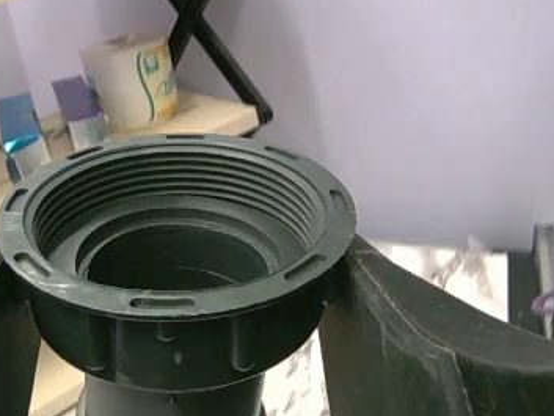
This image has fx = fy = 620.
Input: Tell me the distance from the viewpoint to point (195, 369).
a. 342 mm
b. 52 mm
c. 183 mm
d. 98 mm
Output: d. 98 mm
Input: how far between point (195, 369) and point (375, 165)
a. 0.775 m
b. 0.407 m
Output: a. 0.775 m
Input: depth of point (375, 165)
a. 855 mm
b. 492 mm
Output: a. 855 mm
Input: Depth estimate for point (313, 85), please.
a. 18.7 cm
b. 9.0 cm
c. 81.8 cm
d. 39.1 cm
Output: c. 81.8 cm
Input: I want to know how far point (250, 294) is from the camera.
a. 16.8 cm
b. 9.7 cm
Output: b. 9.7 cm
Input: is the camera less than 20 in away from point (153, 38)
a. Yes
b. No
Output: b. No
